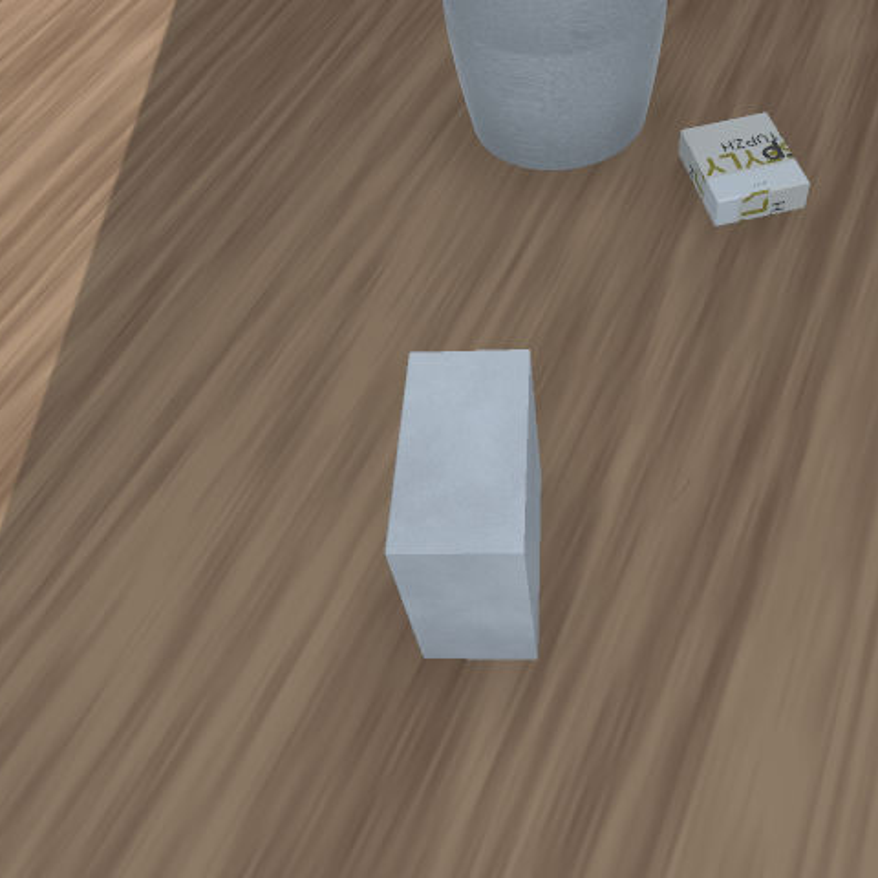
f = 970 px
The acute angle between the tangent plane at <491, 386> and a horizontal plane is 0 degrees.
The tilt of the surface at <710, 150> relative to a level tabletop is 0 degrees.
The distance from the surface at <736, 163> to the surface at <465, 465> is 24 cm.
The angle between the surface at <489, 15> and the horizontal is 84 degrees.
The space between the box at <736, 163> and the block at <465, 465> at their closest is 16 cm.
